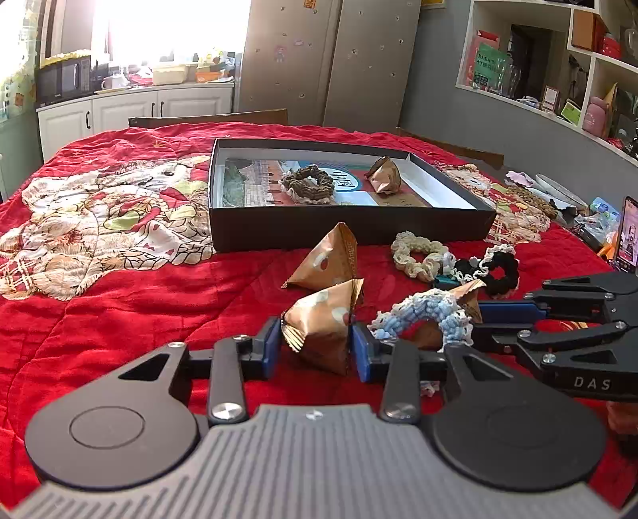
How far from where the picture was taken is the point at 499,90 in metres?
1.010

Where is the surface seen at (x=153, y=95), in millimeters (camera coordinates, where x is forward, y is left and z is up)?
(1359, 939, 917)

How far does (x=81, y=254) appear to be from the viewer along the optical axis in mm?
202

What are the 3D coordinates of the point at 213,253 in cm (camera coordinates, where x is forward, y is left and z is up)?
(23.4, 8.3, 0.0)

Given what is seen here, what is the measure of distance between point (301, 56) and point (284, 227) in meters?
1.338

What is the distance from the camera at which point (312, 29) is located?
3.701 feet

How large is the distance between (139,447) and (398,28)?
1772 millimetres

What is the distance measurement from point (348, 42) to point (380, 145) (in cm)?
100.5

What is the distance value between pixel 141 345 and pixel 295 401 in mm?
96

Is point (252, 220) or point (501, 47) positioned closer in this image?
point (252, 220)

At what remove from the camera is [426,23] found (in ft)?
4.000

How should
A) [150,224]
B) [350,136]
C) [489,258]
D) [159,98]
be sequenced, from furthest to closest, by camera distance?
[159,98], [350,136], [150,224], [489,258]

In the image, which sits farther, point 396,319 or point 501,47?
point 501,47

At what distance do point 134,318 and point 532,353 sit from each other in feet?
0.767

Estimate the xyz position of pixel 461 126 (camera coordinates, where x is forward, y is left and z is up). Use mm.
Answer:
(1216, -703, 614)

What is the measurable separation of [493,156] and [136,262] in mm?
1130

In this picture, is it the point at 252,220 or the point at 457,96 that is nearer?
the point at 252,220

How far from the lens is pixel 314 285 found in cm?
20.6

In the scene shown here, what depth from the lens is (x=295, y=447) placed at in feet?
0.154

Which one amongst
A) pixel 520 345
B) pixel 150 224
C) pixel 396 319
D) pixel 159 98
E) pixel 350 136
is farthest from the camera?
pixel 159 98

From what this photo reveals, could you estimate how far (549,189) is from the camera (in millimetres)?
656

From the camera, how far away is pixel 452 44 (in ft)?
3.676

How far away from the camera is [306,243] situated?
254mm
